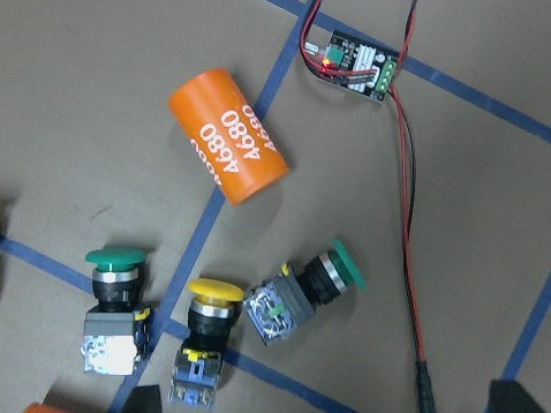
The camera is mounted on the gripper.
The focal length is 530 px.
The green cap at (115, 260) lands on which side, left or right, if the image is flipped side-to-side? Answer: Right
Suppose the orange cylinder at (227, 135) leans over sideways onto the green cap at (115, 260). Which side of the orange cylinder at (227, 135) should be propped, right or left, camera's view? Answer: Left
